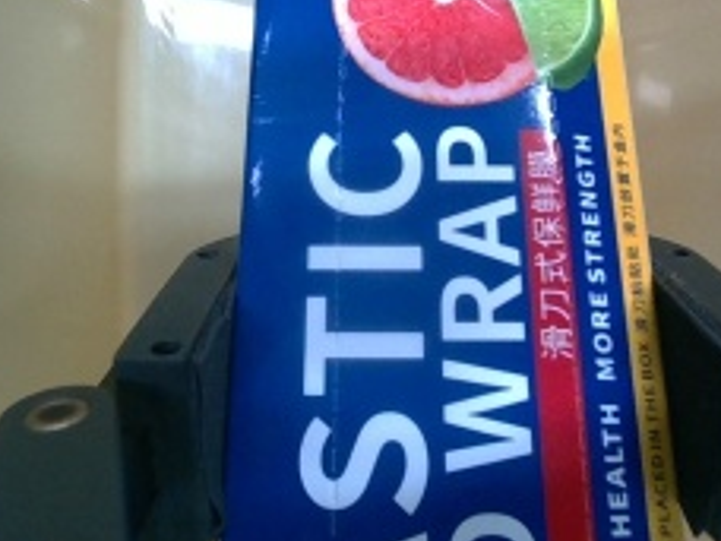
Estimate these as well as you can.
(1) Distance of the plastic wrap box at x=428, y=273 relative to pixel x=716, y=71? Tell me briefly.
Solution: The straight-line distance between pixel x=716, y=71 and the plastic wrap box at x=428, y=273 is 10.2 cm.
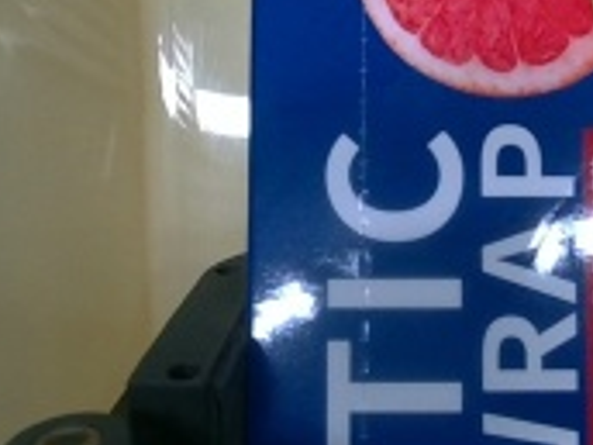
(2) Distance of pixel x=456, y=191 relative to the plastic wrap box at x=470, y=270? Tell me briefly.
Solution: The straight-line distance between the plastic wrap box at x=470, y=270 and pixel x=456, y=191 is 0.9 cm.
